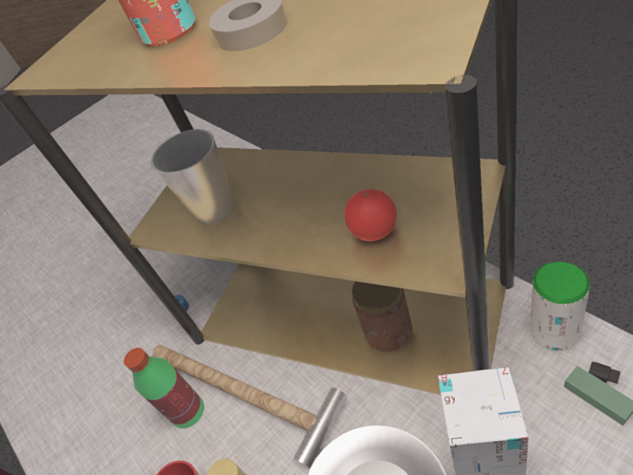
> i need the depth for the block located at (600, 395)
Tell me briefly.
I'd estimate 26.4in.
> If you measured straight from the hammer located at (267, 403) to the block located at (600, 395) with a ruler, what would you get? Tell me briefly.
Best guess: 17.3in.
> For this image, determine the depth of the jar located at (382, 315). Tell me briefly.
Around 28.7in.
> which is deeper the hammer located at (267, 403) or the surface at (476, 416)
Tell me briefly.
The hammer located at (267, 403), by depth.
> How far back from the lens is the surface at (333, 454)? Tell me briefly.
Somewhere near 27.9in.
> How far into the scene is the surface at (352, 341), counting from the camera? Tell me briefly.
Looks like 32.6in.
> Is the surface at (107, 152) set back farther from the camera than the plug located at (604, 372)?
yes
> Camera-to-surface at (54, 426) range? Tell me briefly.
Somewhere near 34.4in.
